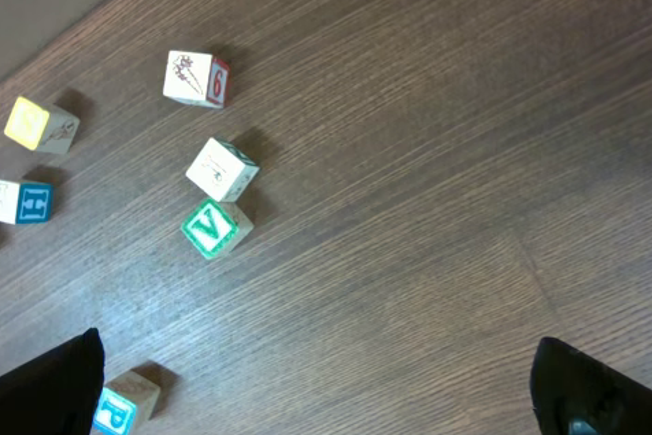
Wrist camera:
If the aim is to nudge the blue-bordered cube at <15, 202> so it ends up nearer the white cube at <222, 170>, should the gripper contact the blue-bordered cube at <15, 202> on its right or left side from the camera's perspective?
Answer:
left
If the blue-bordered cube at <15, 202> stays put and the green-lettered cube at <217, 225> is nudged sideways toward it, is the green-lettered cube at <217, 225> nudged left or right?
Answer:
left
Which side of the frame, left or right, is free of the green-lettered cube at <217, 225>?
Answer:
right
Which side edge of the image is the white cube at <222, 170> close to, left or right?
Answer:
left
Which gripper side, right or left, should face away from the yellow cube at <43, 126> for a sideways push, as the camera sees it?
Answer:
right
